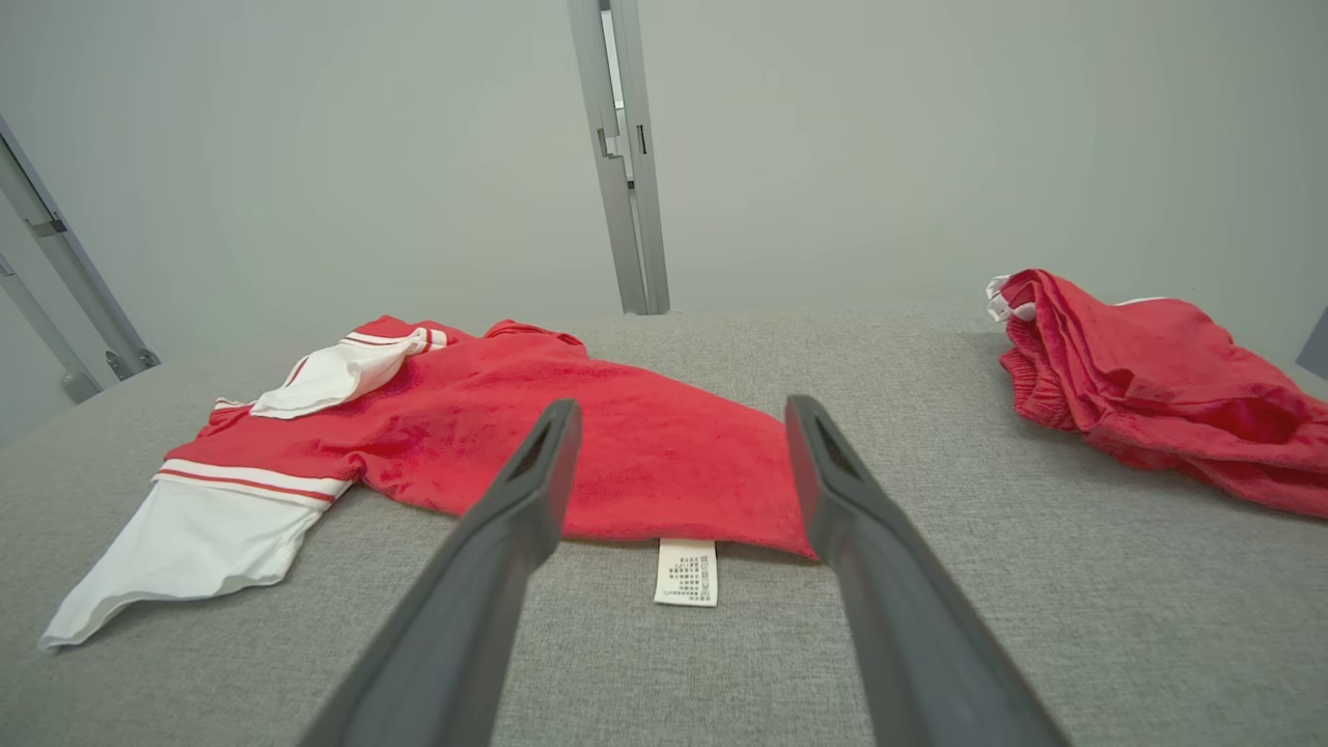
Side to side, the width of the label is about 26 mm.
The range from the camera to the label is 220 mm.
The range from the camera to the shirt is 263 mm.
